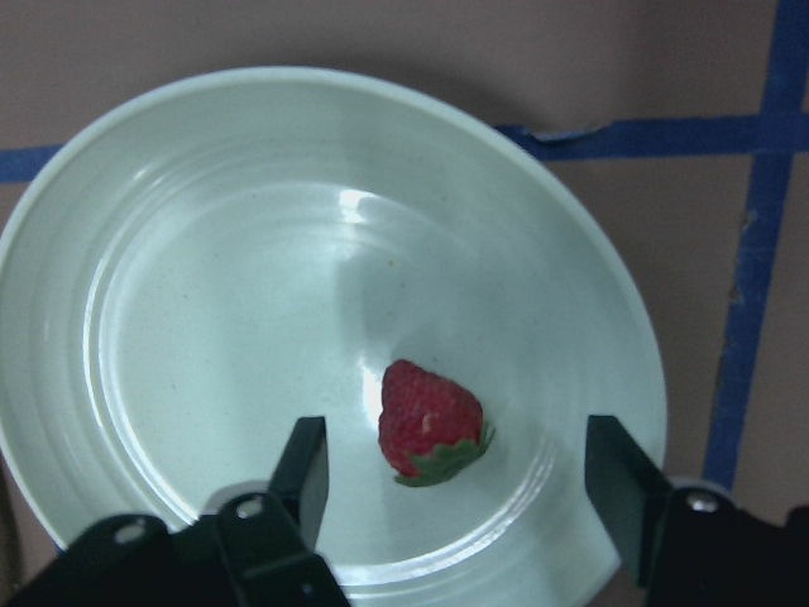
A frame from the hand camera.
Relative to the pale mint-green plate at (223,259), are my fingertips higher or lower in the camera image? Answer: lower
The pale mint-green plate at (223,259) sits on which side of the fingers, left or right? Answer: left
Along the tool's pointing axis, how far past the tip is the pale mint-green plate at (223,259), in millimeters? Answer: about 26 mm
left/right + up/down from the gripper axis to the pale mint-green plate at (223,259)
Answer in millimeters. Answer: 69 mm left, then 46 mm up
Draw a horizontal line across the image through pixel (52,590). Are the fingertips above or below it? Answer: above
